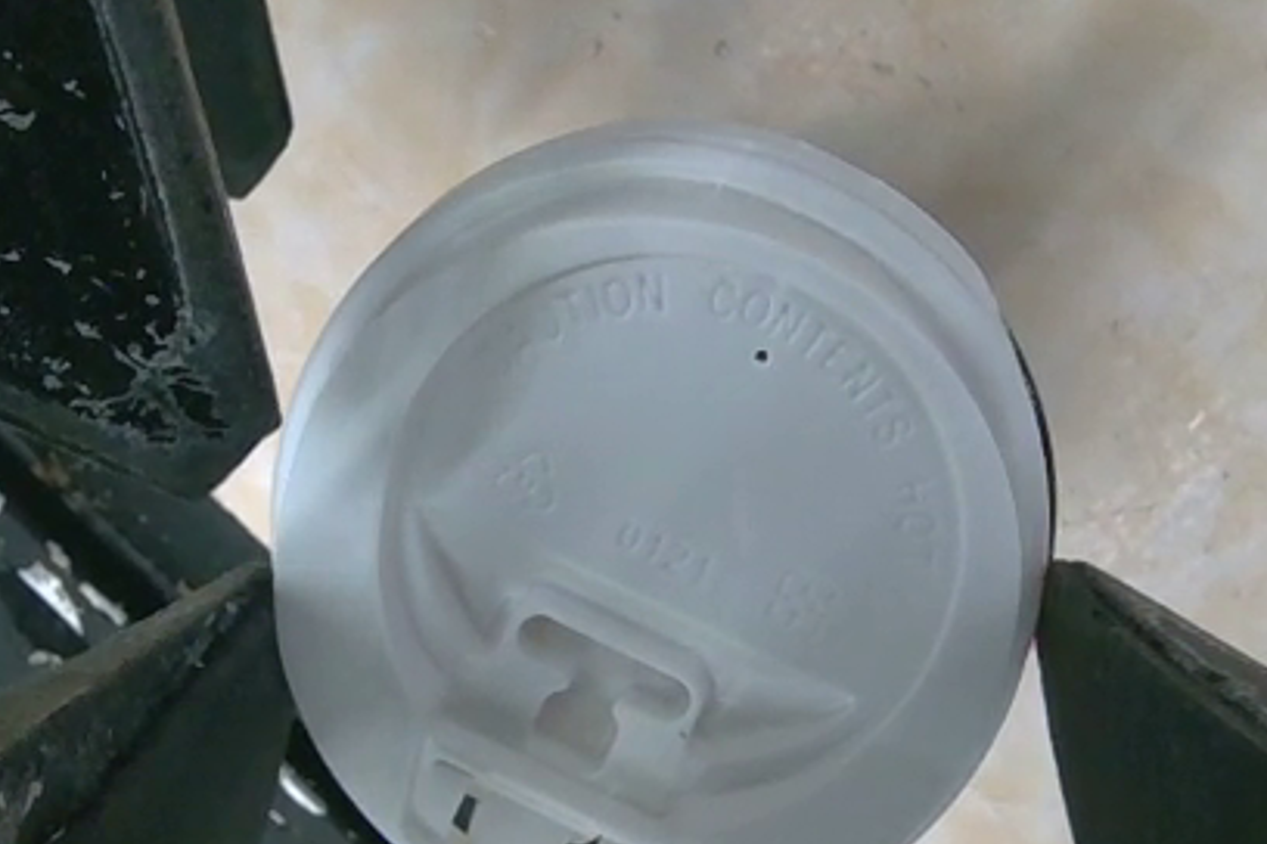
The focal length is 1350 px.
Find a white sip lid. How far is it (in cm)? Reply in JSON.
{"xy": [659, 498], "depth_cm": 13.2}
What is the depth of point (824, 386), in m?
0.130
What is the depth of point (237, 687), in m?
0.128
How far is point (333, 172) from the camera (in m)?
0.254
